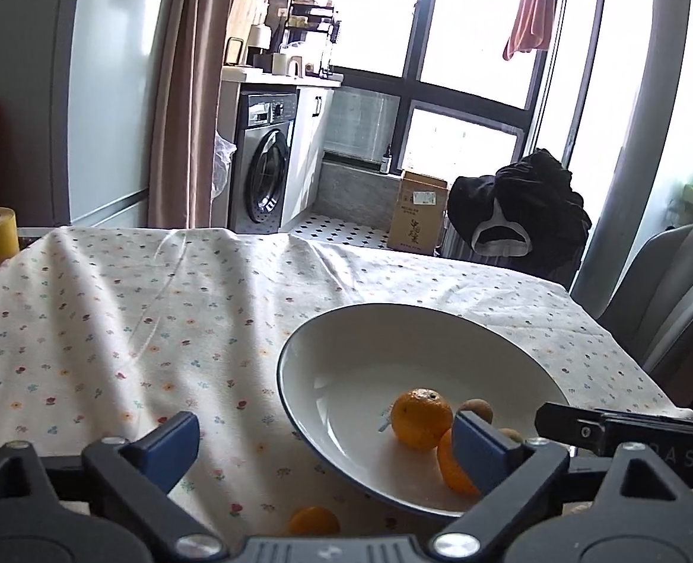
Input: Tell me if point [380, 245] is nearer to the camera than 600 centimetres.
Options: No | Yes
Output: Yes
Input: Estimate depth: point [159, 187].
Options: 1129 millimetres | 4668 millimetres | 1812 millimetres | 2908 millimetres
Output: 1129 millimetres
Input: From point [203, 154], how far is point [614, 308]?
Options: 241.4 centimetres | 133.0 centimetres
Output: 133.0 centimetres
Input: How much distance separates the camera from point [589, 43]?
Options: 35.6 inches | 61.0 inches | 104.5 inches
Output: 61.0 inches
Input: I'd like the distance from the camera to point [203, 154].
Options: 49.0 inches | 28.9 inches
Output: 49.0 inches
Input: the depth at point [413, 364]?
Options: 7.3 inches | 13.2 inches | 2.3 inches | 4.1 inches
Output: 13.2 inches
